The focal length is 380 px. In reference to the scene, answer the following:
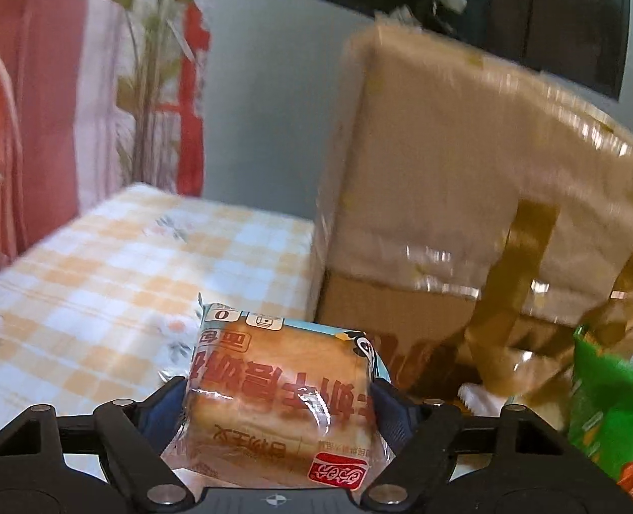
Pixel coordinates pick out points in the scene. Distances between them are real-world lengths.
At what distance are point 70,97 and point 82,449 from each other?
0.47 m

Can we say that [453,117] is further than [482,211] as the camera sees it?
No

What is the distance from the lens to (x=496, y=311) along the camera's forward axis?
0.22 metres

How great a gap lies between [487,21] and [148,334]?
1.97 m

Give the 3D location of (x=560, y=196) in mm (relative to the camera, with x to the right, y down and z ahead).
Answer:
(143, -38, 185)

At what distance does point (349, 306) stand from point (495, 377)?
0.10 meters

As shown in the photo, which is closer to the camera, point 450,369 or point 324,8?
point 450,369

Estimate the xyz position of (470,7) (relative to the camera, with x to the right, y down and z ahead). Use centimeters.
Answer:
(78.6, -124.4, 144.5)

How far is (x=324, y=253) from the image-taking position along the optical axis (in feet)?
0.73

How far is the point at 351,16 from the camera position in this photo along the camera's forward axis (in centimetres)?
125.3

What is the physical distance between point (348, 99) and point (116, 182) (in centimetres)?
48.1

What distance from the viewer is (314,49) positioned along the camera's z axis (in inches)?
47.77

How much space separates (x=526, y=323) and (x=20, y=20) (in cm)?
53.1

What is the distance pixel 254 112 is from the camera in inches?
45.97

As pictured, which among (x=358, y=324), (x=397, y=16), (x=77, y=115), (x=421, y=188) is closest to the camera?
(x=421, y=188)

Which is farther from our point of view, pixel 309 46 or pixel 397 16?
pixel 397 16

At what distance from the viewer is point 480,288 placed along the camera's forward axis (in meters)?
0.22

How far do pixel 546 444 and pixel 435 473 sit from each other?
35 mm

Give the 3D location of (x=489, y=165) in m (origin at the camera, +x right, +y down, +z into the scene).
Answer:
(0.092, -0.050, 0.181)

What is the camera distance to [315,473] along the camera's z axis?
0.365 ft

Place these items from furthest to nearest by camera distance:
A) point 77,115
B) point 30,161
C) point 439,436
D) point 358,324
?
point 77,115 > point 30,161 > point 358,324 > point 439,436

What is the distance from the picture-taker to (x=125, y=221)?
0.42m

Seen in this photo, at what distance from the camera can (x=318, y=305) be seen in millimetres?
230
